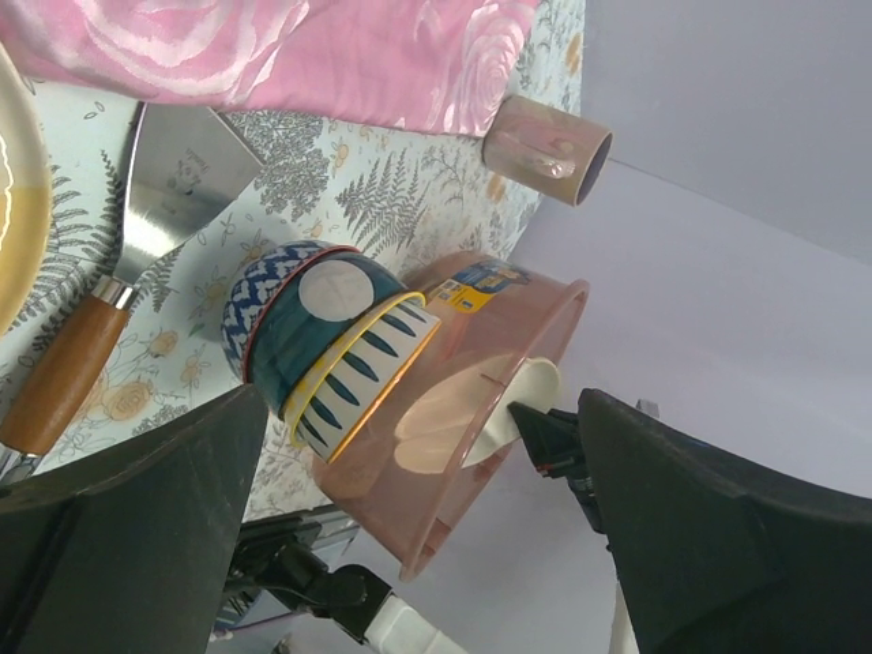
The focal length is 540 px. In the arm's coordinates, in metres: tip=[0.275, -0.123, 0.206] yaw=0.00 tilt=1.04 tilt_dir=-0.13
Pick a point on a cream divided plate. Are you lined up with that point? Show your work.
Cream divided plate: pixel (25, 183)
Where the gripper would land if lowered straight down: (33, 185)
Offset right in the image ≈ -0.001 m
Offset up in the image ≈ 0.000 m
Image right, in the arm's axes = (cos(yaw), sin(yaw)) = (cos(0.00), sin(0.00)) = (1.000, 0.000)
Image up, in the arm's axes = (-sin(yaw), cos(yaw)) = (0.000, 1.000)
Move = offset right × image right + offset up × image up = -0.001 × (1.000, 0.000) + 0.000 × (0.000, 1.000) = (-0.001, 0.000) m
Target = tip + move = (0.275, -0.123) + (-0.001, 0.000) = (0.274, -0.123) m
Length of the move = √((-0.001)² + 0.000²) = 0.001 m
Lined up (within 0.02 m)? 0.001 < 0.02, so yes
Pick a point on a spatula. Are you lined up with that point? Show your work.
Spatula: pixel (192, 164)
Where the gripper would land if lowered straight down: (33, 185)
Offset right in the image ≈ 0.069 m
Offset up in the image ≈ -0.042 m (measured in the arm's xy plane; from this camera angle, the point appears above the landing spot)
Image right, in the arm's axes = (cos(yaw), sin(yaw)) = (cos(0.00), sin(0.00)) = (1.000, 0.000)
Image up, in the arm's axes = (-sin(yaw), cos(yaw)) = (0.000, 1.000)
Move = offset right × image right + offset up × image up = 0.069 × (1.000, 0.000) + (-0.042) × (0.000, 1.000) = (0.069, -0.042) m
Target = tip + move = (0.275, -0.123) + (0.069, -0.042) = (0.344, -0.165) m
Length of the move = √(0.069² + (-0.042)²) = 0.081 m
Lined up (within 0.02 m)? 0.081 ≥ 0.02, so no
